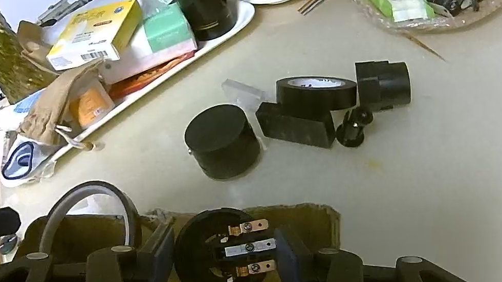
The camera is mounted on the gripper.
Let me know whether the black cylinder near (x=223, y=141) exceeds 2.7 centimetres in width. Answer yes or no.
Yes
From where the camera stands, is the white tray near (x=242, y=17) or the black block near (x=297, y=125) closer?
The black block
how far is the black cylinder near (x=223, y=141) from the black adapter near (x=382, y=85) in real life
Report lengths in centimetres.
About 14 centimetres
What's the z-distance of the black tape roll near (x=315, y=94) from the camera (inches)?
About 12 inches
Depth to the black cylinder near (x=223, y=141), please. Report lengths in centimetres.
About 32 centimetres
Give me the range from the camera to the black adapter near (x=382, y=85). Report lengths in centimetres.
About 30 centimetres
